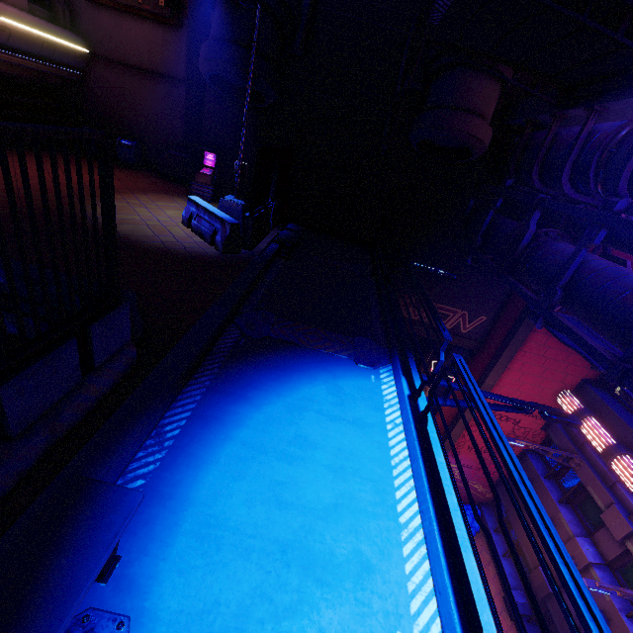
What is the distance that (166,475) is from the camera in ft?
10.9

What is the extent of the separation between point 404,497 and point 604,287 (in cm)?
607

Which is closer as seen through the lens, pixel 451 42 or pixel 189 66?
pixel 451 42

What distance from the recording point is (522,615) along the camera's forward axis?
1392 cm

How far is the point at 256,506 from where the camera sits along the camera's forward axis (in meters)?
3.26

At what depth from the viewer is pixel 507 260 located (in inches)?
369

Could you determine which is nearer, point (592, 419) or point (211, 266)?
point (211, 266)

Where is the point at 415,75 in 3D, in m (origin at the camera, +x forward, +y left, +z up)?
(11.09, -3.48, 8.44)

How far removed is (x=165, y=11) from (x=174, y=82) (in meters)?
2.42

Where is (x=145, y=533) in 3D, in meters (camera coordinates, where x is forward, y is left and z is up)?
(2.83, 1.52, -1.94)

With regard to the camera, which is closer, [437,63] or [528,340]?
[437,63]

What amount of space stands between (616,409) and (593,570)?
19.4 feet

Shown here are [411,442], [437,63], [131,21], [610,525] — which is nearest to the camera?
[411,442]

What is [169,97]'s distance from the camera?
14.8 m

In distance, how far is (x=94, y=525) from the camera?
2236mm

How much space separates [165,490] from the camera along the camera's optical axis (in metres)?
3.18

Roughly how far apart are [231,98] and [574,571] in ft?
47.1

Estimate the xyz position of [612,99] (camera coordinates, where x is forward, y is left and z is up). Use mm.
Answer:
(6863, -6424, 4708)

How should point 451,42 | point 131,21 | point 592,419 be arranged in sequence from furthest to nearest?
1. point 131,21
2. point 592,419
3. point 451,42

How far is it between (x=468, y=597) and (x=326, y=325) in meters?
4.80

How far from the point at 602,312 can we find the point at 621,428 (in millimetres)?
9311

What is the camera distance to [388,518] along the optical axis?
3500mm

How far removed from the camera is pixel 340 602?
275 centimetres
